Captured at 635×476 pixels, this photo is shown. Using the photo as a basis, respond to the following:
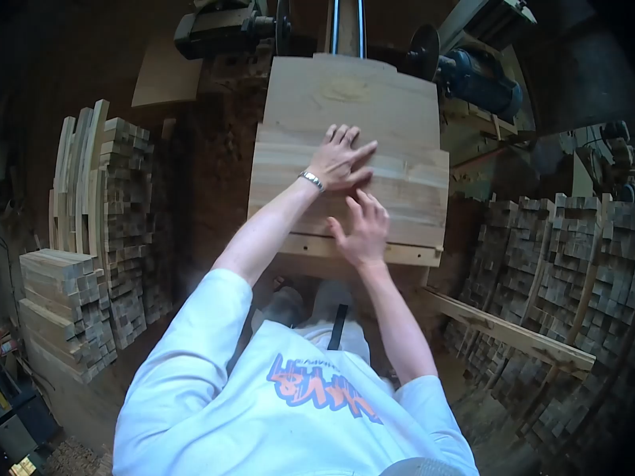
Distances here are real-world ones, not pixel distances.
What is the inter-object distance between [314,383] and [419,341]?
0.692 ft

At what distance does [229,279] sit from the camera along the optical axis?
0.276 m

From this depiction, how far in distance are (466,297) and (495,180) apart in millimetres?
716

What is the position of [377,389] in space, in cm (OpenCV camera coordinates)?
(9.7, 23.3, 31.5)

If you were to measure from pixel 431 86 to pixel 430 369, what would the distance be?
668 mm

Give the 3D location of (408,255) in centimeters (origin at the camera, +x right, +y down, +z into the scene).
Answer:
(20.8, 4.0, 52.7)

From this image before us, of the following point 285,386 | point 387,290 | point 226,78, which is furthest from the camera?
point 226,78

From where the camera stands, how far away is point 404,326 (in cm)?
39.2

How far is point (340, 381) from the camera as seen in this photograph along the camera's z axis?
11.37 inches

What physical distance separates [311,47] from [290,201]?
0.836 metres

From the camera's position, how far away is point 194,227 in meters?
1.244

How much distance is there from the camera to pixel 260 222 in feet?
1.114

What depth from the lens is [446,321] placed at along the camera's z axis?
48.84 inches

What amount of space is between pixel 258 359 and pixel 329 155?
38.0 cm

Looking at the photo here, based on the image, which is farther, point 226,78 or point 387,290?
point 226,78

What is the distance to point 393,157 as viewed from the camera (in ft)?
1.648

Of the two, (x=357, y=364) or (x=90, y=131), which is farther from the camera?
(x=90, y=131)

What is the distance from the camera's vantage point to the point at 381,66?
0.529m

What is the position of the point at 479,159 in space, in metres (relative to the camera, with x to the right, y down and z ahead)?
(1.104, -0.529, 1.324)

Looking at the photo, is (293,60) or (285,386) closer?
(285,386)

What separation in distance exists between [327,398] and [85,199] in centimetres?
97.1

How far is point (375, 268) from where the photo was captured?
18.14 inches

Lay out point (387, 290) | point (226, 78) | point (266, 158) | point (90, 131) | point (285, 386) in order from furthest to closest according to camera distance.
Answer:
point (226, 78), point (90, 131), point (266, 158), point (387, 290), point (285, 386)
